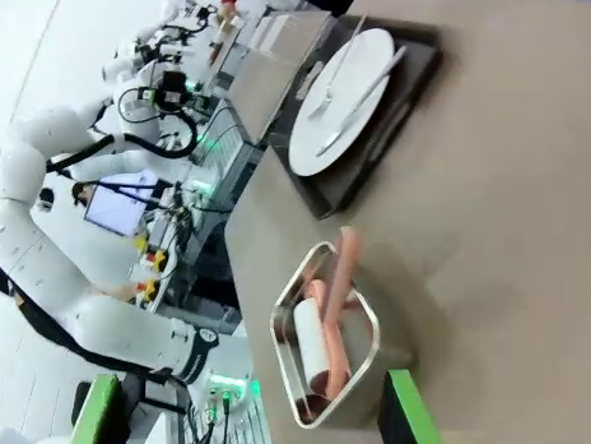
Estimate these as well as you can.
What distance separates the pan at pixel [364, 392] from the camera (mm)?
roughly 367 millimeters
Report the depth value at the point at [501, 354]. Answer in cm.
roughly 31.1 centimeters
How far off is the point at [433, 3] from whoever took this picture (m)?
roughly 0.597 meters
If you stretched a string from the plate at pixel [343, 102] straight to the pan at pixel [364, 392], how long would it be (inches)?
roughly 18.4 inches
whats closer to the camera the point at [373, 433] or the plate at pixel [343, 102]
the point at [373, 433]
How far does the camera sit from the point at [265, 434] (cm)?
roughly 80.4 centimeters
